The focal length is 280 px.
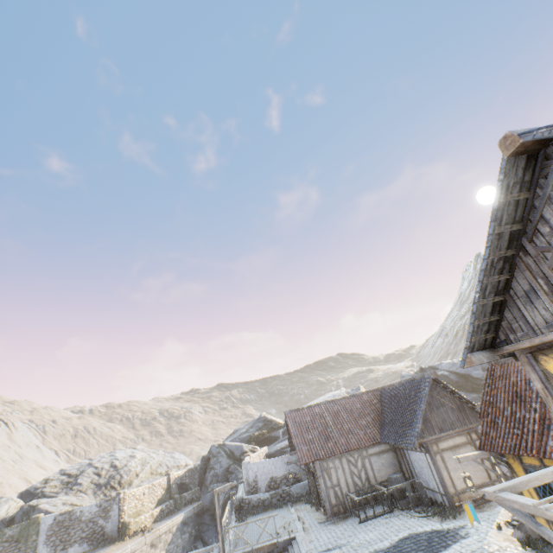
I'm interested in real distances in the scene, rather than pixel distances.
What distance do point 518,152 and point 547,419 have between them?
9.40m

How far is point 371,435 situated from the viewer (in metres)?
18.2

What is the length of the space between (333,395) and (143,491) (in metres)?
25.0

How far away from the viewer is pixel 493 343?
606 centimetres

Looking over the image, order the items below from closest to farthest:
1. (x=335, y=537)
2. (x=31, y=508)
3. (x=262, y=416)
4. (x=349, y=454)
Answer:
(x=335, y=537) < (x=349, y=454) < (x=31, y=508) < (x=262, y=416)

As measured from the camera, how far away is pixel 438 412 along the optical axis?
15.1 meters

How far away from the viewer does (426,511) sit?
1352cm

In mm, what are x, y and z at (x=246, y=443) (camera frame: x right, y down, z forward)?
(-3810, 21372, 35344)

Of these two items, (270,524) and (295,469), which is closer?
(270,524)

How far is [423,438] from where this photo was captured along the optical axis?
14422 mm

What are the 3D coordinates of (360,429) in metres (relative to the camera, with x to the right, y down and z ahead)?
(5.70, 10.38, 18.72)

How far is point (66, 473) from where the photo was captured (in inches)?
1258

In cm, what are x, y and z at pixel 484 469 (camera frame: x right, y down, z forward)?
(1050, 976, 1397)

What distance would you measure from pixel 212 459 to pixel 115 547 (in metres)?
11.5

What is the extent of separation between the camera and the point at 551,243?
4.70m

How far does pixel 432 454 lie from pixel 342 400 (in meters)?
7.81

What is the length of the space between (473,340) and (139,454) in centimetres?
4309

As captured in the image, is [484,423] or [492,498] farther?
[484,423]

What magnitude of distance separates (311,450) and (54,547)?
72.7 ft

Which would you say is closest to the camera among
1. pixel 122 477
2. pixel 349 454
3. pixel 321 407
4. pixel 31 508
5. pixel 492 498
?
pixel 492 498

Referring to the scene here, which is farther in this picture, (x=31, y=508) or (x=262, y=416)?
(x=262, y=416)

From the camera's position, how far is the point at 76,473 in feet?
103

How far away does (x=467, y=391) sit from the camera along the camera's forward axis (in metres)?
28.9
